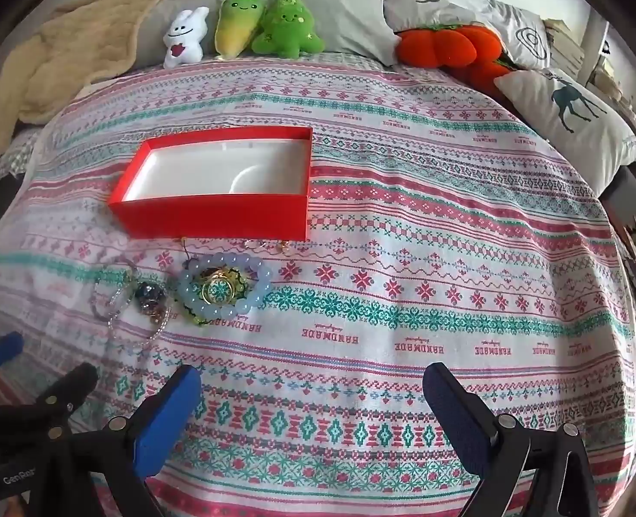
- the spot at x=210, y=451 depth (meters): 0.122
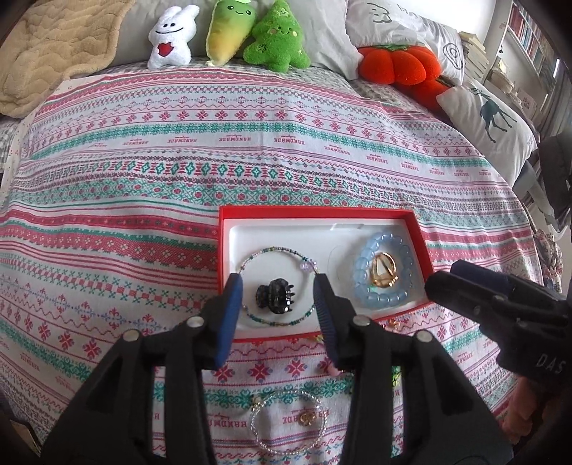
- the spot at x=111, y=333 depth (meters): 0.124
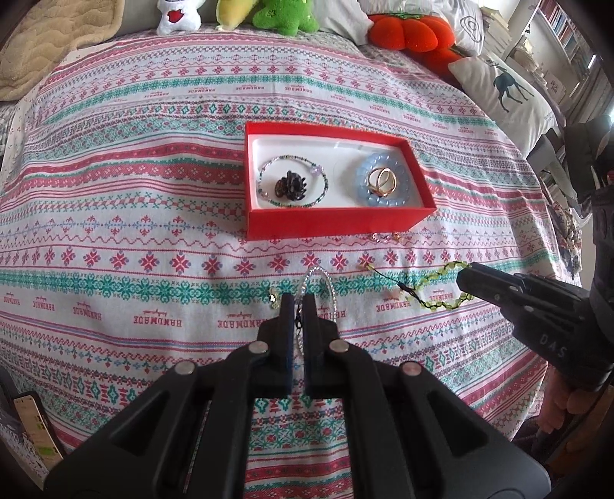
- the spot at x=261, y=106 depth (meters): 0.261
